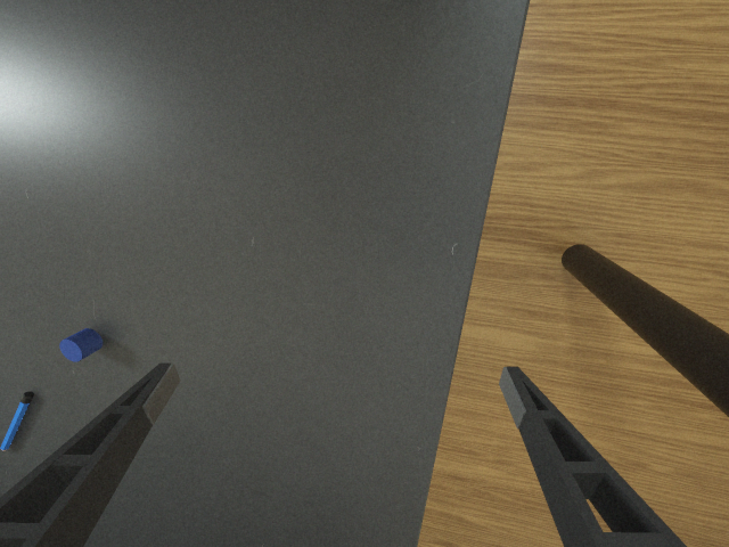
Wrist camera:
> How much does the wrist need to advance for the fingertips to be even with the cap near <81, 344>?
Roughly 17.5cm ahead of the tips.
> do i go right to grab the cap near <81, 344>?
Nope
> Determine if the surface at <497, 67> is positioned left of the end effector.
Nope
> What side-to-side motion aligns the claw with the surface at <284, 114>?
It comes to 5.3cm to the left.
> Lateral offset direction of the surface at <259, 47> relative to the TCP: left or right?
Left, that's it.
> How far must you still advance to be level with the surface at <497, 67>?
17.3cm or so.
